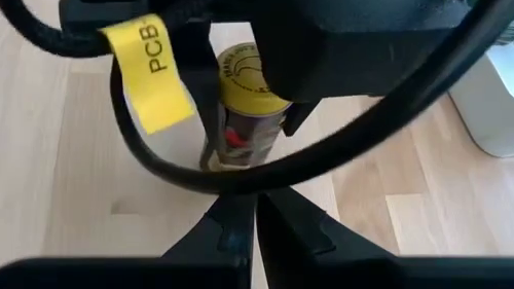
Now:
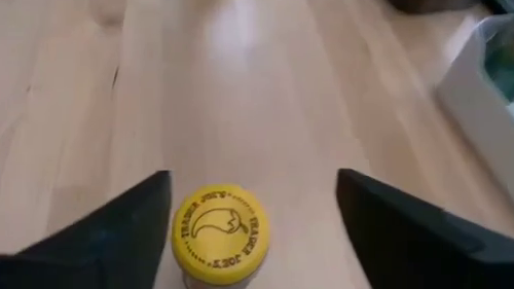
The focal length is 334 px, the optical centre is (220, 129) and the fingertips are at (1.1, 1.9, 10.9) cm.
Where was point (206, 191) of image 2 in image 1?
[240, 46]
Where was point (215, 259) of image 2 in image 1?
[259, 87]
